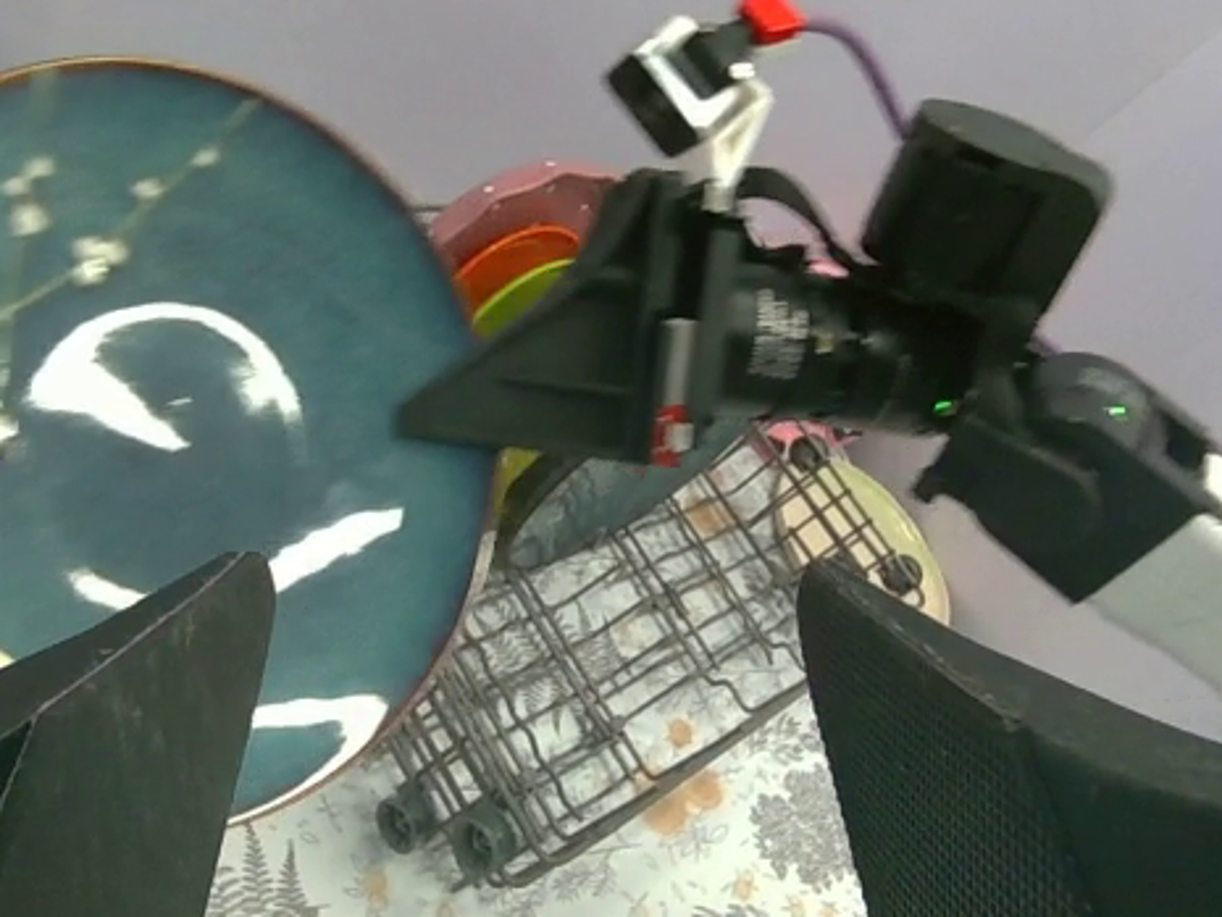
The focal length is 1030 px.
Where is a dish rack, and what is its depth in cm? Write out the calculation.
Position in the image: (605, 671)
Endpoints: (548, 568), (701, 769)
Apparent size = sqrt((701 - 548)**2 + (769 - 568)**2) = 253 px
Actual size ~ 16.9 cm
Depth = focal length * actual size / apparent size = 1030 * 16.9 / 253 = 68.8 cm
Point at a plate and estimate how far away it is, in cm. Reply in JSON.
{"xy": [74, 348], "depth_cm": 27.8}
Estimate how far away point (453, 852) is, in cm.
55.6
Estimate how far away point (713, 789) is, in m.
0.694
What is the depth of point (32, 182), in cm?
26.5
